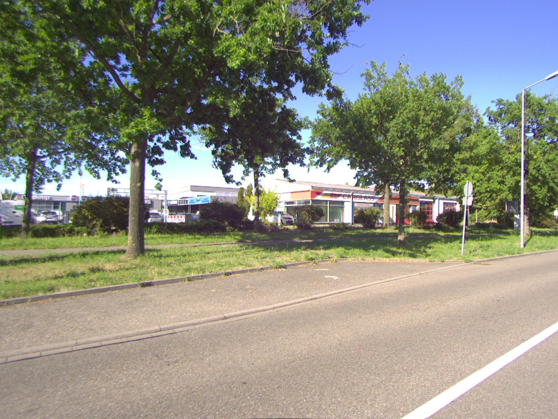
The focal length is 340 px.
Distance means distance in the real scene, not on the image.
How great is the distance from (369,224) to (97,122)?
76.4 ft

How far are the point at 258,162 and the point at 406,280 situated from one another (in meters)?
5.39

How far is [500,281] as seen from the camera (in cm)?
834

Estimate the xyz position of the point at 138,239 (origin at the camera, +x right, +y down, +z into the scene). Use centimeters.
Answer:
(-410, 84, 1009)

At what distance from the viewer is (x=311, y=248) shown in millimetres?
14123

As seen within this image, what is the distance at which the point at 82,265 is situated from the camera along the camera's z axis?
874 centimetres

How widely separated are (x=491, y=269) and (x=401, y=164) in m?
7.22

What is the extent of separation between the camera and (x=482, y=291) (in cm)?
719

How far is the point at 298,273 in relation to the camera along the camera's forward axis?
914 cm

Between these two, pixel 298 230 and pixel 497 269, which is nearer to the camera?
pixel 497 269

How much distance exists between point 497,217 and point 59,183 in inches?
1811

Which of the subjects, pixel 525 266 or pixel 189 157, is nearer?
pixel 525 266

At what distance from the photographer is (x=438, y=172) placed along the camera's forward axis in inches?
1089

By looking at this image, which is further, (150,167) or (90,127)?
(150,167)

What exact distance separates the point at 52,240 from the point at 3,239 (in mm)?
2122

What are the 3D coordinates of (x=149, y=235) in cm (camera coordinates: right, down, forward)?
(-659, 127, 1756)

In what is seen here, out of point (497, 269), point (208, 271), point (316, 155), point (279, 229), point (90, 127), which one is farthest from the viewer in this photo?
point (316, 155)

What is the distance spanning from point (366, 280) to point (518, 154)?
17294 mm

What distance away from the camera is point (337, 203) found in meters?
40.1

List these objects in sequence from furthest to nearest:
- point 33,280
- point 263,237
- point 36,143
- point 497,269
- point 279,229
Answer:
point 279,229, point 263,237, point 36,143, point 497,269, point 33,280

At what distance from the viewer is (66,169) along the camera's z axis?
1466 centimetres

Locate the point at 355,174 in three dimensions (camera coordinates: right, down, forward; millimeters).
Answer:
(7397, -3301, 33224)

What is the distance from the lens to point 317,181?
4556cm
